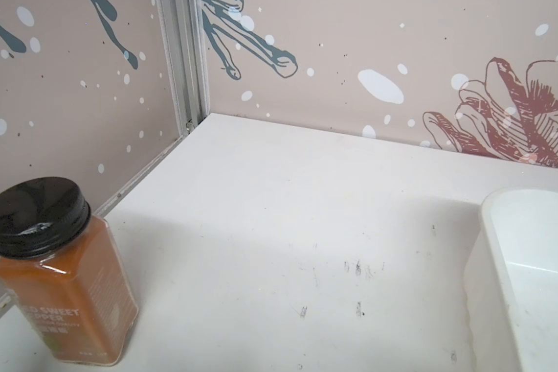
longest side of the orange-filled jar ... 11.0cm
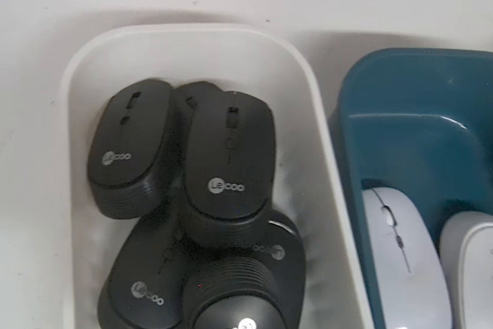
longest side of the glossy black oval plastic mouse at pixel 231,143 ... 9.7cm
